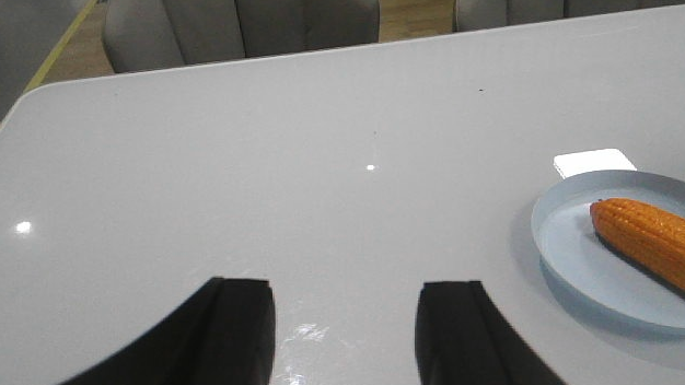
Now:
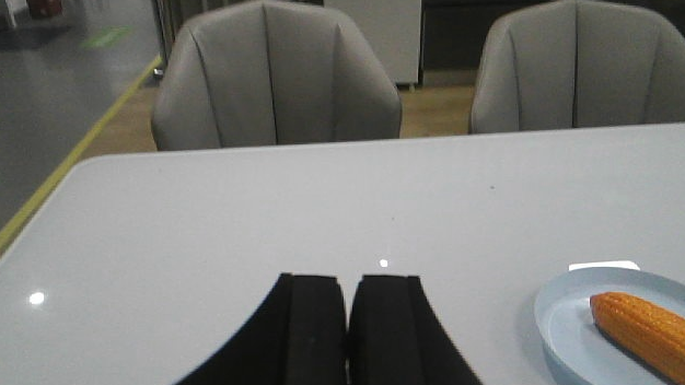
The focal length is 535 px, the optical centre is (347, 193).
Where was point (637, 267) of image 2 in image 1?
[637, 167]
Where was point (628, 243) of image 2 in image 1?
[628, 141]
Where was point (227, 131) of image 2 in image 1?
[188, 45]
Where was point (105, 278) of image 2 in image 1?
[65, 220]
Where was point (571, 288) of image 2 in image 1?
[570, 196]
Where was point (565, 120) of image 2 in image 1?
[556, 8]
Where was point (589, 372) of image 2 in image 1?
[590, 285]
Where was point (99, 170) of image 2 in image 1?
[49, 99]
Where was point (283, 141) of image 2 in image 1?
[251, 52]
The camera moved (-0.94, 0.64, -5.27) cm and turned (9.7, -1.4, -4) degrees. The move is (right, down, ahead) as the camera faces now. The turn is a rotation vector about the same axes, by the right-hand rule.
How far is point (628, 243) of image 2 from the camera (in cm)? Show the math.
In image 1: (628, 141)
Lens distortion: small
Corrected for the turn = (628, 141) rotated by (-9.7, 1.4, 4) degrees = (645, 252)
Disparity in x = 645 - 628 = 17 px
Pixels from centre = 645 - 347 = 298 px
Depth = (focal length × move right - pixels from centre × move ahead) / disparity = (535 × (-0.94) - 298 × (-5.27)) / 17 = (-502.9 - (-1570.46)) / 17 = 1067.56 / 17 = 62.8 cm
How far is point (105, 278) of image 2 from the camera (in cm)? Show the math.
In image 1: (65, 220)
Lens distortion: small
Corrected for the turn = (65, 220) rotated by (-9.7, 1.4, 4) degrees = (72, 292)
Disparity in x = 72 - 105 = -33 px
Pixels from centre = 72 - 347 = -275 px
Depth = (focal length × move right - pixels from centre × move ahead) / disparity = (535 × (-0.94) - (-275) × (-5.27)) / (-33) = (-502.9 - 1449.25) / (-33) = -1952.15 / (-33) = 59.2 cm
